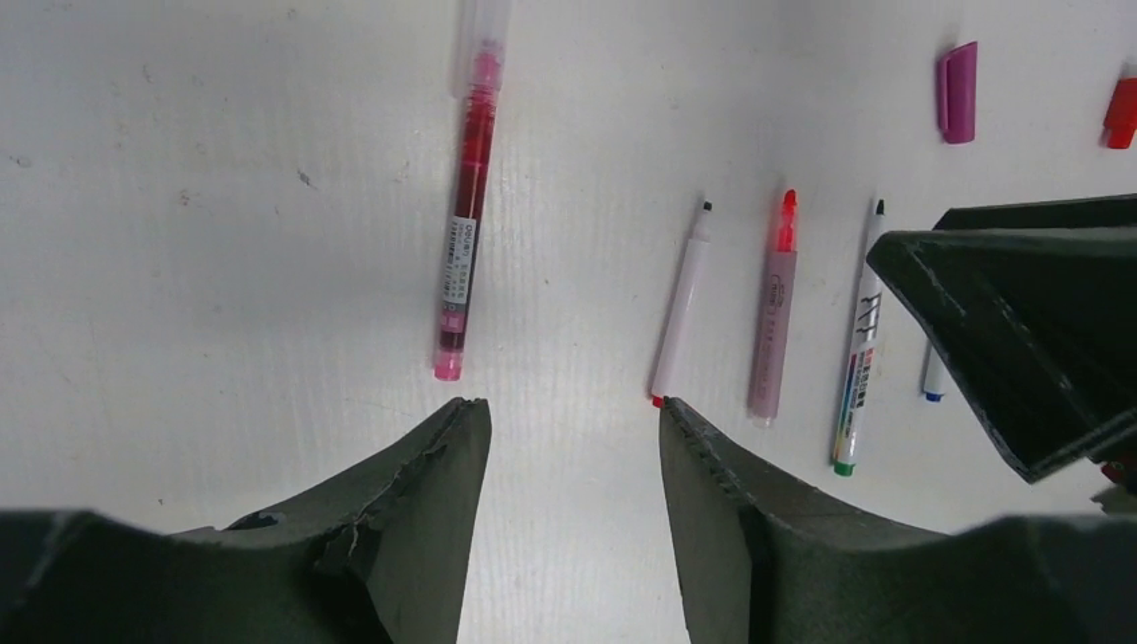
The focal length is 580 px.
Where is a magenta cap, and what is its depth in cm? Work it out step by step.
Pixel: (958, 66)
Endpoints: (956, 48), (956, 142)
Apparent size = 142 - 48 = 94 px
Real size ≈ 4.0 cm
Depth = focal length × real size / apparent size = 580 × 4.0 / 94 = 24.7 cm
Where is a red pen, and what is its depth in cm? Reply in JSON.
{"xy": [463, 235], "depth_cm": 20.1}
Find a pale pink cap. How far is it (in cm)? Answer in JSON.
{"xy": [448, 358], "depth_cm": 21.0}
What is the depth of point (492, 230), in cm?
21.1
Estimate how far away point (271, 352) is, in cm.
19.6
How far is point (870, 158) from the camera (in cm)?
25.8
